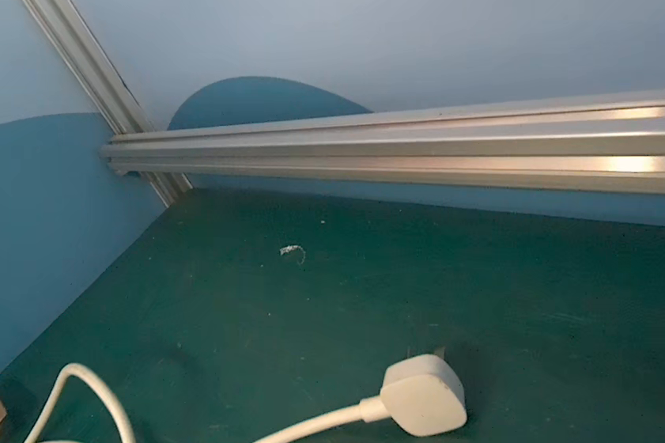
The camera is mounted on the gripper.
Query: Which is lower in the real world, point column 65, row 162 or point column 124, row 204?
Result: point column 124, row 204
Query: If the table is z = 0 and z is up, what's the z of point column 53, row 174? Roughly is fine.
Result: 111 millimeters
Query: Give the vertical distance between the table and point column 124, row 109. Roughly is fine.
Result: 120 millimeters
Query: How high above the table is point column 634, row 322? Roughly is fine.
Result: 0 millimeters
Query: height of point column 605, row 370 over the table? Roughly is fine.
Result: 0 millimeters
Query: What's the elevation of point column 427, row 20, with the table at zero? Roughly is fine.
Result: 124 millimeters
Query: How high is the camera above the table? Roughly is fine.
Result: 230 millimeters
